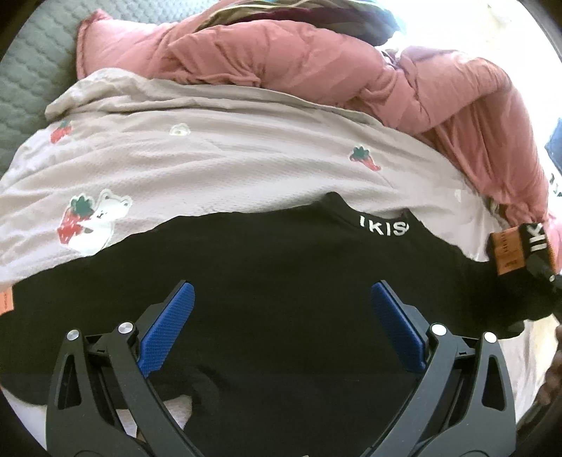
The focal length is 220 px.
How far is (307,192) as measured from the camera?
0.260 metres

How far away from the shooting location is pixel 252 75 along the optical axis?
330 mm

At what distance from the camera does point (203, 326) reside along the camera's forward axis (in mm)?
138

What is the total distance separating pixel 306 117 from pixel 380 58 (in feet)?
0.843

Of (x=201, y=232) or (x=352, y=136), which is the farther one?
(x=352, y=136)

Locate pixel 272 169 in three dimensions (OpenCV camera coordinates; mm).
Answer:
(-11, -70, 269)

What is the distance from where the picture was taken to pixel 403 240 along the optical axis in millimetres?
253

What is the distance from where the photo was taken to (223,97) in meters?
0.343

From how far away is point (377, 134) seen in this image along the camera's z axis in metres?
0.396

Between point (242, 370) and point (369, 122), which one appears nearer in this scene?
point (242, 370)

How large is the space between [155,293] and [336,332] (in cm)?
14.8

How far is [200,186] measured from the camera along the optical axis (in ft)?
0.754

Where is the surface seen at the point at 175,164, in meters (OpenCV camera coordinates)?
(-0.130, -0.074, 0.239)

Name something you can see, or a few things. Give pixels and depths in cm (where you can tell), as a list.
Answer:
- grey blanket (210, 162): 24.4 cm
- black sweater (281, 288): 17.5 cm
- black sleeve (498, 299)
- small orange tag (6, 302)

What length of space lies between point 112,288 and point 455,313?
0.380 metres

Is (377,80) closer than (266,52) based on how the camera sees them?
No

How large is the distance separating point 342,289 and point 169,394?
16.9 centimetres

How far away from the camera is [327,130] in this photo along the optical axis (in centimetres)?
37.1
